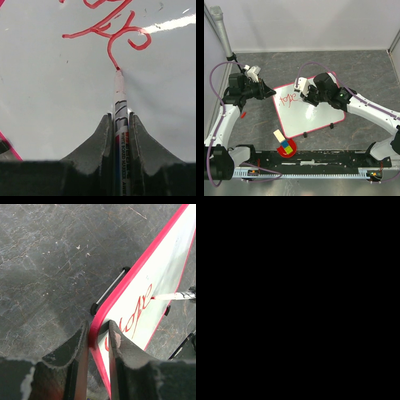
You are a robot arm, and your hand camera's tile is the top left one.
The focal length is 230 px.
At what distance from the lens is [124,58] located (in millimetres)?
181

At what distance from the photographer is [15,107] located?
26.2 cm

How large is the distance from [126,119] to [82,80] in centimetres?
7.7

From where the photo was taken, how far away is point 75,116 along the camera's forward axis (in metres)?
0.228

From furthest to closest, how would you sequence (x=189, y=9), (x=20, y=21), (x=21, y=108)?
(x=21, y=108)
(x=20, y=21)
(x=189, y=9)

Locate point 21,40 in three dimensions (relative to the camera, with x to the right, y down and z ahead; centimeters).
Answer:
(-7.1, -5.4, 22.4)

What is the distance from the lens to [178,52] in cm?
15.9

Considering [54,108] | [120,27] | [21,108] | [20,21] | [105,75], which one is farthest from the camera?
[21,108]

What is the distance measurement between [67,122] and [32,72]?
60 millimetres

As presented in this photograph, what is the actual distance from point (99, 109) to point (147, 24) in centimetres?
8.7

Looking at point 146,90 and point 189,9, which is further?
point 146,90

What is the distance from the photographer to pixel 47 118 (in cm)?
24.7

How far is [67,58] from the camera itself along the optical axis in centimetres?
20.7

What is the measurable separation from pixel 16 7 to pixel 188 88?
165 millimetres

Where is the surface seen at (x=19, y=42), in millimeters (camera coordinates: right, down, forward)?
(-73, -53, 226)

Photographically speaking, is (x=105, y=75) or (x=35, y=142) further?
(x=35, y=142)

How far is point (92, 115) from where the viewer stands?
217 millimetres

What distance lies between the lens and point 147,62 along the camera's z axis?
6.83 inches

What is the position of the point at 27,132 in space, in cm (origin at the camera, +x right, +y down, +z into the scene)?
(-7.8, 3.9, 26.9)

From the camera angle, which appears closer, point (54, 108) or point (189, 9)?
point (189, 9)

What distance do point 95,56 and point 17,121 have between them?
13.1 cm

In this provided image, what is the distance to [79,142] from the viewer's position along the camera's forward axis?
0.780ft
